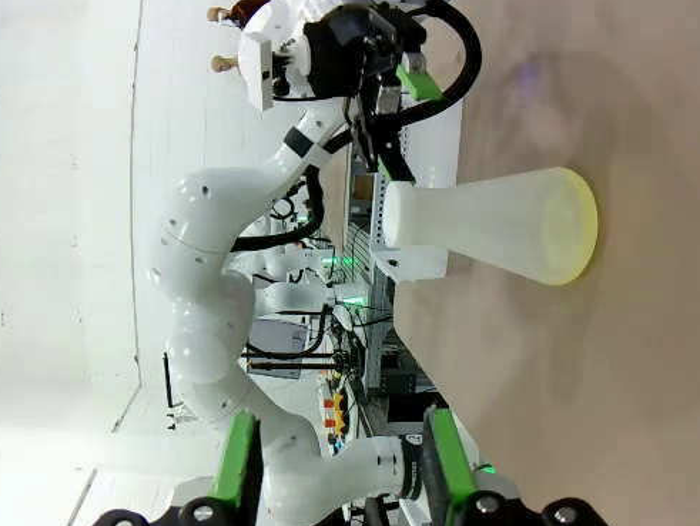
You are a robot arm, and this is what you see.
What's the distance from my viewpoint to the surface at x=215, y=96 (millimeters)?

3773 mm.

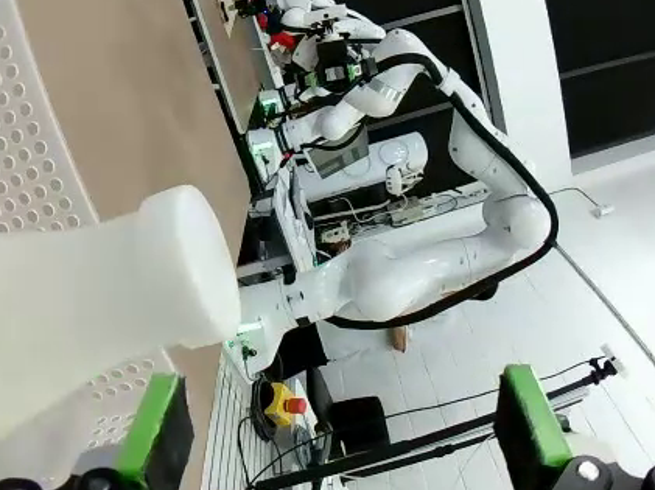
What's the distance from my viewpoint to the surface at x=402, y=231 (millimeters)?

5232 mm.

